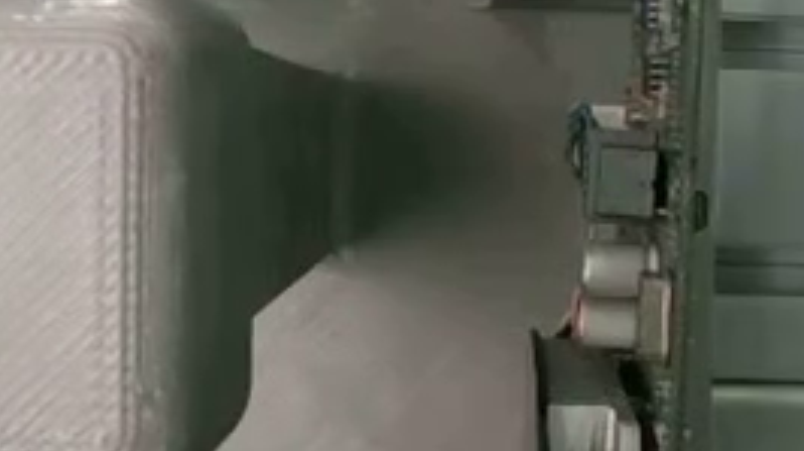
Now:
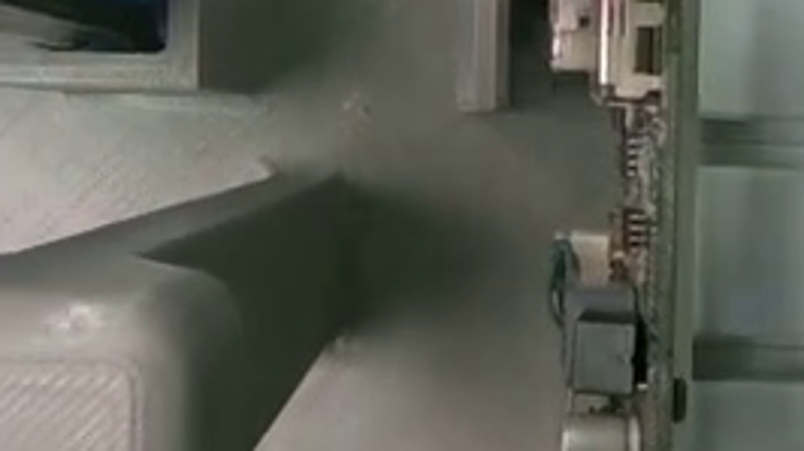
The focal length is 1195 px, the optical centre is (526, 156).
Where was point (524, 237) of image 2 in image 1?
[537, 140]
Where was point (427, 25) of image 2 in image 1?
out of view
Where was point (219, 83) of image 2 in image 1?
out of view
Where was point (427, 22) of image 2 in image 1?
out of view
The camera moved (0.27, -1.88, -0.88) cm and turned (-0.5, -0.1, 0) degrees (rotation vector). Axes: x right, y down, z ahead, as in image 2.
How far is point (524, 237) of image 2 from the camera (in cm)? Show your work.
In image 1: (537, 140)
Lens distortion: small
Corrected for the turn = (537, 140) rotated by (0.5, 0.1, 0) degrees = (539, 130)
Disparity in y = 130 - 237 = -107 px
Pixels from centre = 130 - 156 = -26 px
Depth = (focal length * move down - pixels from centre * move ahead) / disparity = (1195 * (-1.88) - (-26) * (-0.88)) / (-107) = (-2246.6 - 22.88) / (-107) = -2269.48 / (-107) = 21.2 cm
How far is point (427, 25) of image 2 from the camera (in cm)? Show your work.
In image 1: out of view, so can't triangulate
Depth by eye: about 21.0 cm
